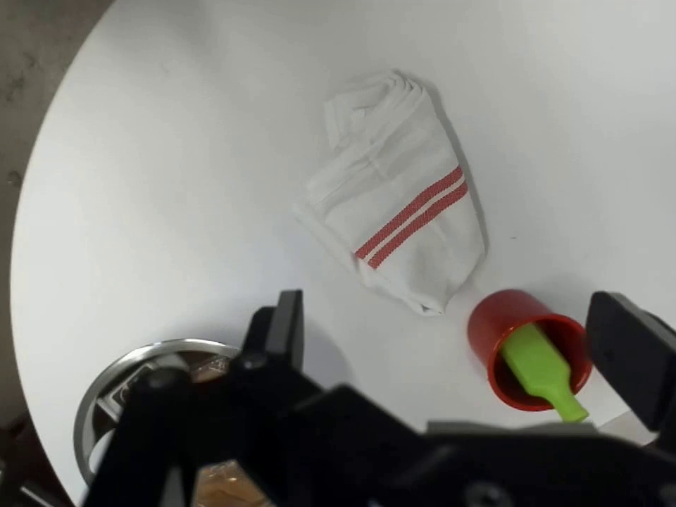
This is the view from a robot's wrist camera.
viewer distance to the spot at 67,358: 54.8 cm
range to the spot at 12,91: 126.5 cm
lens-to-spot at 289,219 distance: 51.6 cm
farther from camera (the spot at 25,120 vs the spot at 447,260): the spot at 25,120
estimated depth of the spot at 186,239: 51.6 cm
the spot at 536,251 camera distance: 52.4 cm
